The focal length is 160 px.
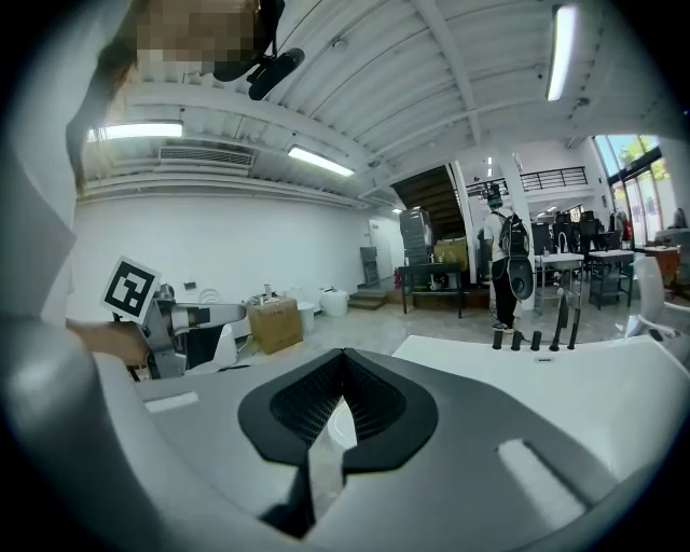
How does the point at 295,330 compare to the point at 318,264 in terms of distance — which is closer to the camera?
the point at 295,330

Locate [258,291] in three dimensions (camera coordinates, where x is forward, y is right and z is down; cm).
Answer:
(254.8, -148.5, 35.5)

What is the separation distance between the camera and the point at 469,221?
2500 mm

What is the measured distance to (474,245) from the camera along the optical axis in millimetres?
2505

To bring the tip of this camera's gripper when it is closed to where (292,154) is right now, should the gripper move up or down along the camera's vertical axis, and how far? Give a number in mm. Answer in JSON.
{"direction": "up", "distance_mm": 1495}

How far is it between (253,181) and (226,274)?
149.0cm

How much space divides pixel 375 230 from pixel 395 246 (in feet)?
4.083

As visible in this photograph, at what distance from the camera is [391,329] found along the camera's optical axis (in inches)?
88.16

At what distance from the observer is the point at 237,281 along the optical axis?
7.609ft

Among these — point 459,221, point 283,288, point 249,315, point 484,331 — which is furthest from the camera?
point 459,221

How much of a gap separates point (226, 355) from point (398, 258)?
5750 mm

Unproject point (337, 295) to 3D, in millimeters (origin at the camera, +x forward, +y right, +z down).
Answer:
(3150, -160, 494)

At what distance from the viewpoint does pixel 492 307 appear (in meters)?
1.776

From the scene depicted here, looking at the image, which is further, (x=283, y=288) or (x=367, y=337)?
(x=283, y=288)

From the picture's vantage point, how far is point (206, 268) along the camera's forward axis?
200.4 cm

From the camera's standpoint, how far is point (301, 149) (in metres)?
1.668

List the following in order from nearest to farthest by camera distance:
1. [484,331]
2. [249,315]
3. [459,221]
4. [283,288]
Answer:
[484,331], [249,315], [283,288], [459,221]

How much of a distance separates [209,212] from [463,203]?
4389mm

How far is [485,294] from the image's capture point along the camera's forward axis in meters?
2.127

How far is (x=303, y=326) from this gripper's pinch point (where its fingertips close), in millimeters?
2620

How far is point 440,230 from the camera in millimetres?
3921

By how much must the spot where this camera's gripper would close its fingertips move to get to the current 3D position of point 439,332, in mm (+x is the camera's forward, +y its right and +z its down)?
(1764, 1211, 750)

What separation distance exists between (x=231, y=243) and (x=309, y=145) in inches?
76.18

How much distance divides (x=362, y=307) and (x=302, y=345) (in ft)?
5.421

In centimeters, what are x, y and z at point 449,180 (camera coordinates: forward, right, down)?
(290.5, 220.7, -193.6)

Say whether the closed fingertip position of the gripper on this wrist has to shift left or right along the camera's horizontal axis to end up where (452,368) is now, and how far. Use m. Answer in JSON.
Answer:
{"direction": "right", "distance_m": 0.500}
